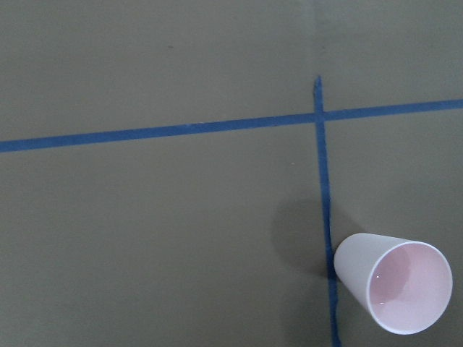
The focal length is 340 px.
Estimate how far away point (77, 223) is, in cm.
31.6
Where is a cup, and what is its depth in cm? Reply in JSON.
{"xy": [399, 277], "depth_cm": 33.6}
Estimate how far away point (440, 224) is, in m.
0.369
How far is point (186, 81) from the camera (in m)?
0.326
